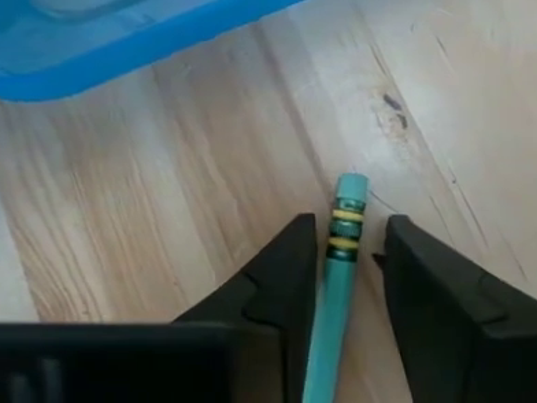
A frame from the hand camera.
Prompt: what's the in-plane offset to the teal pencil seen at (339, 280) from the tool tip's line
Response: Left 0.4 centimetres, down 0.2 centimetres

